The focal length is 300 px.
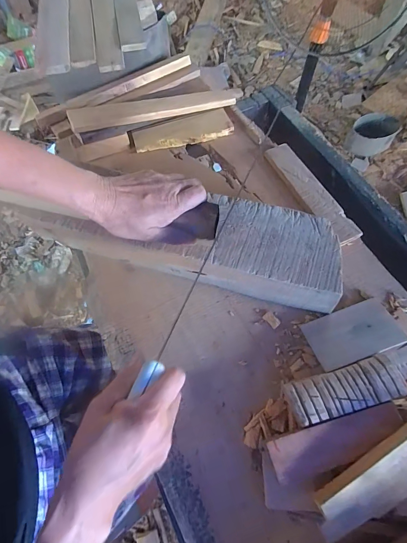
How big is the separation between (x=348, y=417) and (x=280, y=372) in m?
0.089

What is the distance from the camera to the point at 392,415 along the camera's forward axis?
1.097ft

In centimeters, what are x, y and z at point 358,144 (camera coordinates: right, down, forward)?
(71.8, -58.9, 137.7)

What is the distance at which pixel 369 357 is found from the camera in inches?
14.60

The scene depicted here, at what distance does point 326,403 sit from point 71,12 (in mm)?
723

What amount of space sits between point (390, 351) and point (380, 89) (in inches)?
67.59

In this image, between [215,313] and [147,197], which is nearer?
[147,197]

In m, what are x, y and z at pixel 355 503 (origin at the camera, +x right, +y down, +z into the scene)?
(0.151, 0.229, 0.294)

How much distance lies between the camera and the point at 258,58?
5.736 feet

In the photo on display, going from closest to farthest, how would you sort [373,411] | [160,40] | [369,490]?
1. [369,490]
2. [373,411]
3. [160,40]

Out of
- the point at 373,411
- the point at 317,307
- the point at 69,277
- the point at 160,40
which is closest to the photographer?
the point at 373,411

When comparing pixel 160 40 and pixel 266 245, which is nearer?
pixel 266 245

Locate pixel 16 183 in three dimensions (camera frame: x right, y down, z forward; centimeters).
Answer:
(-17.5, -8.2, 27.8)

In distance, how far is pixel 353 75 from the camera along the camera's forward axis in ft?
5.443

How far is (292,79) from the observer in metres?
1.682

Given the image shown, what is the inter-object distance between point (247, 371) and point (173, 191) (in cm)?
24.8

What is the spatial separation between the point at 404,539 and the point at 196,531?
211 millimetres

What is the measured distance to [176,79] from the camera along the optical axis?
2.010 feet

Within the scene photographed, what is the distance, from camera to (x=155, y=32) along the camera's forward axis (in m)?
0.602

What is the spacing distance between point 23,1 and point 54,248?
1.674 metres

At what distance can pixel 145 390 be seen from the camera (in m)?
0.254

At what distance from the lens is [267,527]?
32.1cm

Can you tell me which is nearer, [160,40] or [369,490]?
[369,490]
